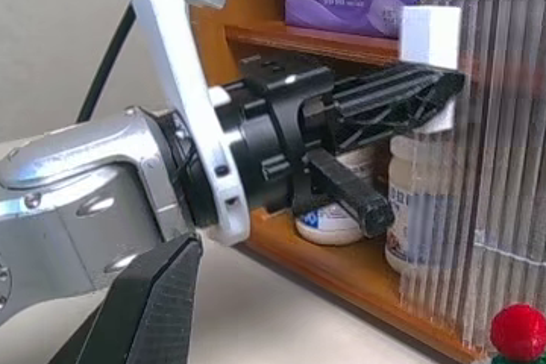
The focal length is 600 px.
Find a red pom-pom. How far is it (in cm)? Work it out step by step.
Location: (519, 329)
Edges: (520, 304), (520, 361)
Size in pixels = 361 - 304 = 57 px
Real size ≈ 1.4 cm
Depth = focal length × real size / size in pixels = 600 × 1.4 / 57 = 14.7 cm
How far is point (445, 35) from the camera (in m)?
0.249
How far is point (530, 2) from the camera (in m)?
0.236
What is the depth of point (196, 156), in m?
0.205
